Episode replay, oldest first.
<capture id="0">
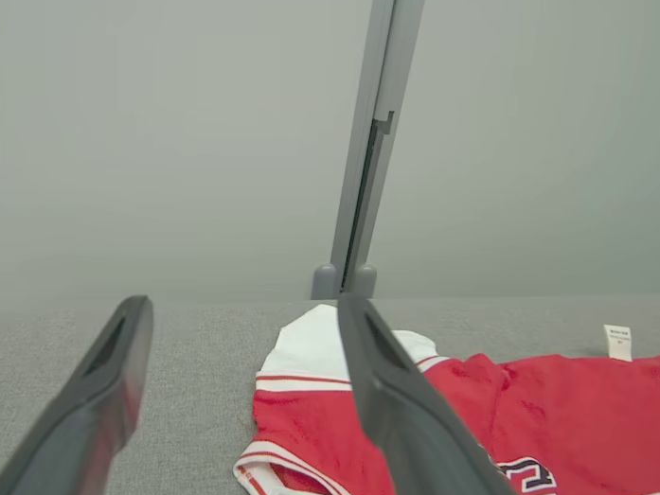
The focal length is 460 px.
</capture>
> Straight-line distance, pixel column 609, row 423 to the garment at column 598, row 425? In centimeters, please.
1.0 cm
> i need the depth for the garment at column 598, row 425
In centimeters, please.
35.7 cm
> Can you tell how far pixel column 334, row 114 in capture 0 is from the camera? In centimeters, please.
70.8 cm
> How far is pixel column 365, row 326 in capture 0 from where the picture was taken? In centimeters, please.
9.6 cm
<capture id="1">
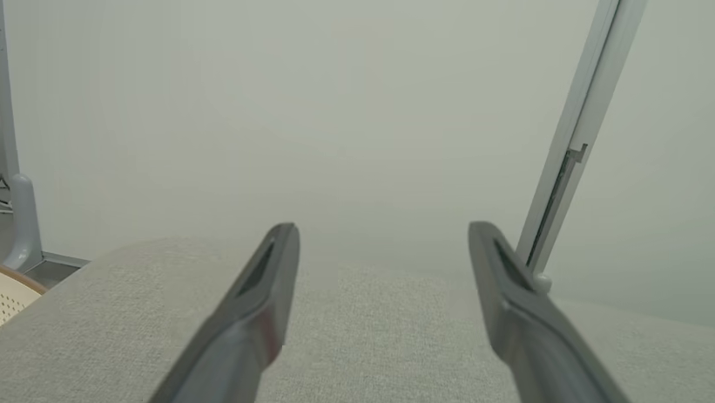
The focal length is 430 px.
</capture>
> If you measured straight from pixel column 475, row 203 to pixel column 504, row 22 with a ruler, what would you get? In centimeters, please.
31.3 cm
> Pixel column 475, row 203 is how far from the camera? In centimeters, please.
77.5 cm
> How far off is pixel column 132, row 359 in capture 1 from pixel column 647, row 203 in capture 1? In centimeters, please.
81.2 cm
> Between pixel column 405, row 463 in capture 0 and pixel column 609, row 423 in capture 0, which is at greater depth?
Pixel column 609, row 423 in capture 0
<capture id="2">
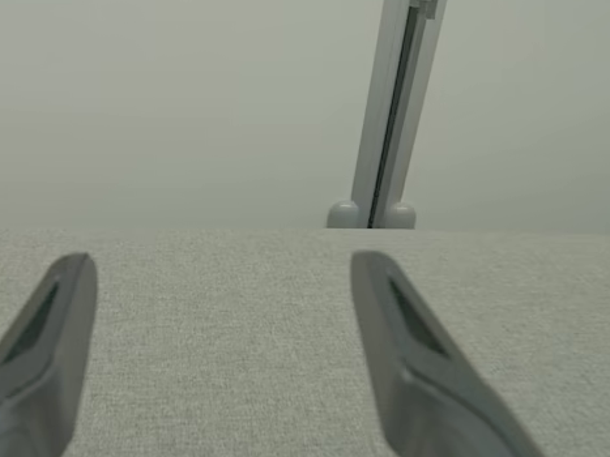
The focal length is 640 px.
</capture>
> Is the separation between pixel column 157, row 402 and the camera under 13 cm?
No
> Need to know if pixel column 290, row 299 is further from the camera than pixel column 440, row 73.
No
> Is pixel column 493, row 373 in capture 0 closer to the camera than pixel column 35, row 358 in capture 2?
No
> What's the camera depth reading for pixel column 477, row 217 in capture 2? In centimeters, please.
86.6 cm
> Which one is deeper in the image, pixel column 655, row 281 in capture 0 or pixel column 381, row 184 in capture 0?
Pixel column 655, row 281 in capture 0
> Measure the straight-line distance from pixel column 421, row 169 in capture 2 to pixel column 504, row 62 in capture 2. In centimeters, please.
15.7 cm
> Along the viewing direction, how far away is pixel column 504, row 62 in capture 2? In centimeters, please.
76.8 cm
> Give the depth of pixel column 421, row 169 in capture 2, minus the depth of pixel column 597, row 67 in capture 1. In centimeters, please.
14.8 cm
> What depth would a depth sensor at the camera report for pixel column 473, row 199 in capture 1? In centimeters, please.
77.3 cm
